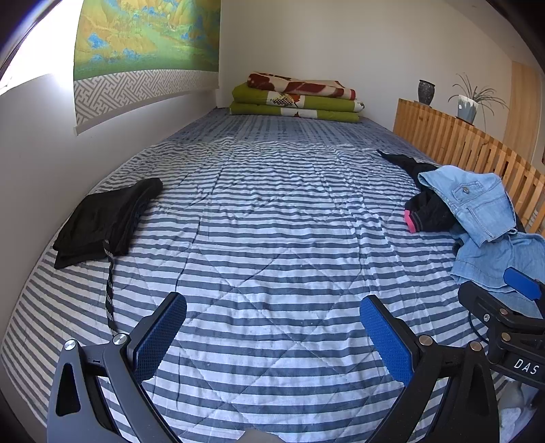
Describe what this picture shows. A gripper with blue-padded fingers reaches over a large striped bed surface with a folded black item on the left, denim clothing on the right, and a stack of folded bedding at the far end.
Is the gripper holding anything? No, its fingers are open and nothing is held between them.
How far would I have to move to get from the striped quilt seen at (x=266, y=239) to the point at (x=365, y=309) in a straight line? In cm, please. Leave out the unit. 23.5
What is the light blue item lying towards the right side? Denim clothing
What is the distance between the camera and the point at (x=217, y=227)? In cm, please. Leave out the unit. 34.3
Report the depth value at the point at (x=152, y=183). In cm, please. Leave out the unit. 40.7
